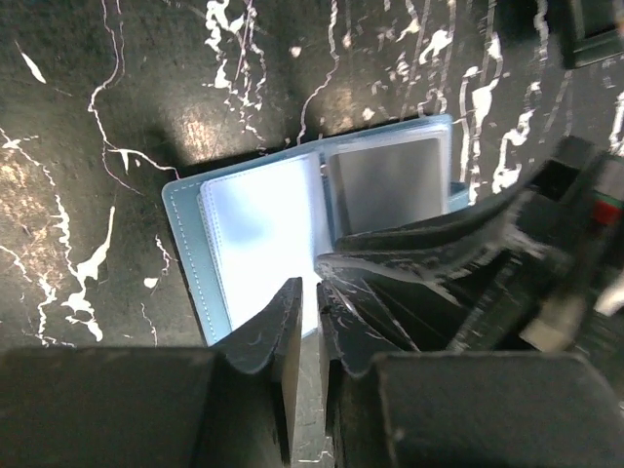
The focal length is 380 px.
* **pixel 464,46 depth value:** 20.9 cm.
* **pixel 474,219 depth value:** 14.2 cm.
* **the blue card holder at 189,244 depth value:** 17.6 cm.
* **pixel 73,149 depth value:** 14.8 cm.
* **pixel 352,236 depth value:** 19.6 cm.
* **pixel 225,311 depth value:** 19.5 cm.
